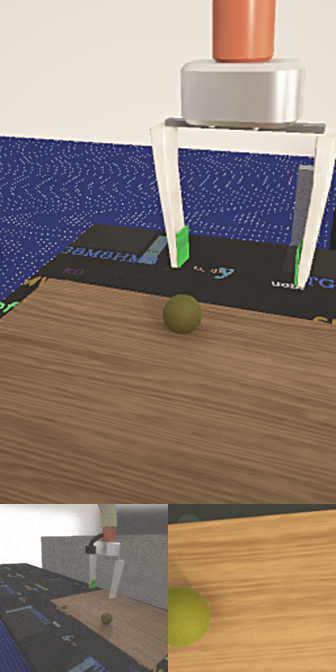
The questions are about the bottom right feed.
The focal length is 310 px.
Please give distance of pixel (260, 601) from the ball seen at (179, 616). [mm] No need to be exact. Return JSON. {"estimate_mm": 62}
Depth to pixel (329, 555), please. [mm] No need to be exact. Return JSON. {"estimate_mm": 220}
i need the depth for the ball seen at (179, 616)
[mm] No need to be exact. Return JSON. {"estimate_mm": 190}
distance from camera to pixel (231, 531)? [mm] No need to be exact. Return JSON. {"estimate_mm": 222}
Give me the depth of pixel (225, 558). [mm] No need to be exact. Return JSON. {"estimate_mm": 224}
